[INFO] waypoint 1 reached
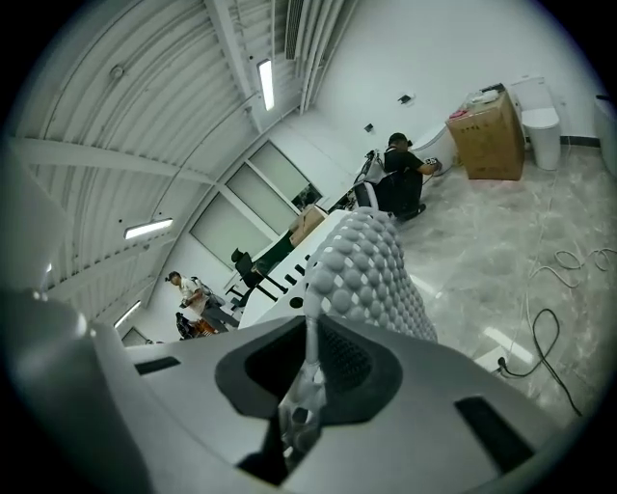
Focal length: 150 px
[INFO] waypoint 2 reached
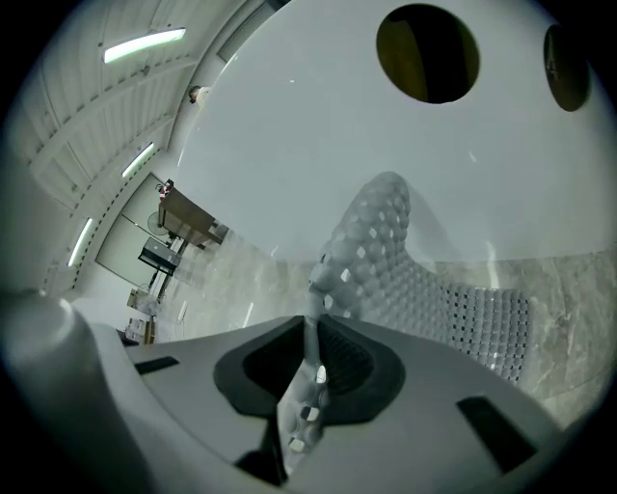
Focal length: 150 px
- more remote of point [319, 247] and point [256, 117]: point [319, 247]
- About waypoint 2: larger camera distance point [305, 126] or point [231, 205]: point [231, 205]
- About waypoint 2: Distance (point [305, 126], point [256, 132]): 0.08 m
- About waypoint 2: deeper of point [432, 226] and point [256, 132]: point [432, 226]
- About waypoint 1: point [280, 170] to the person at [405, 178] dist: 3.30 m
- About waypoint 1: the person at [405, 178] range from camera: 1.13 m
